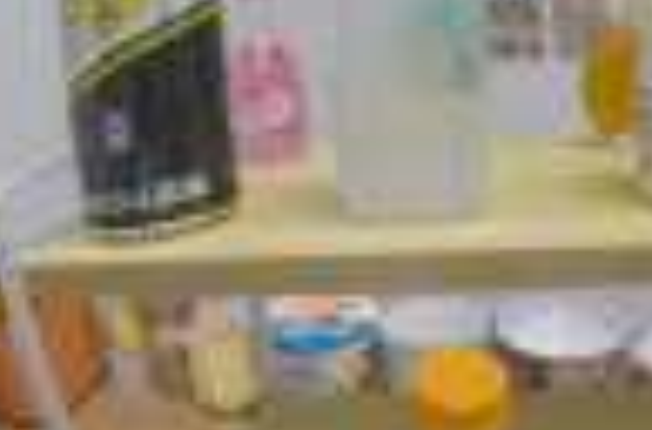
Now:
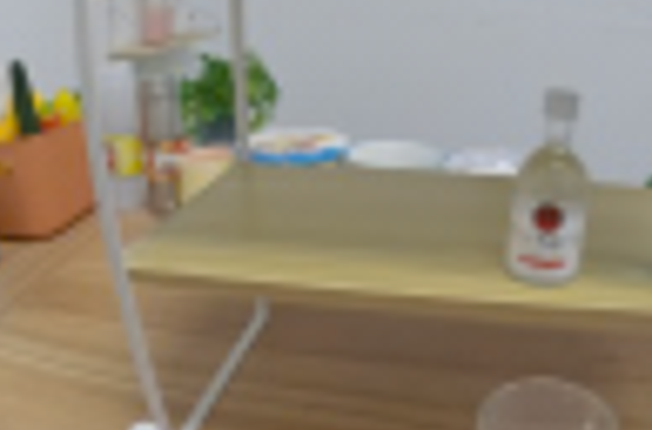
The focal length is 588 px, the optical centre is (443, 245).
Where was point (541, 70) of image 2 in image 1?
hidden
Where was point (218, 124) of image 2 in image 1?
hidden
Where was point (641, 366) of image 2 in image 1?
out of view
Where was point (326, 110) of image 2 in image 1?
hidden
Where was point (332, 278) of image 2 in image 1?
out of view
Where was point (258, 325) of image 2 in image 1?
out of view
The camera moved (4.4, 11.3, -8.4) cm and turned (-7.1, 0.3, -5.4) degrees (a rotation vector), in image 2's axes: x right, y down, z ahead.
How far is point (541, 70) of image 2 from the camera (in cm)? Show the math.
In image 1: hidden, so can't triangulate
Depth by eye ≈ 197.3 cm
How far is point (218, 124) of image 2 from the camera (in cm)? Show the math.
In image 1: hidden, so can't triangulate
Depth by eye ≈ 143.2 cm
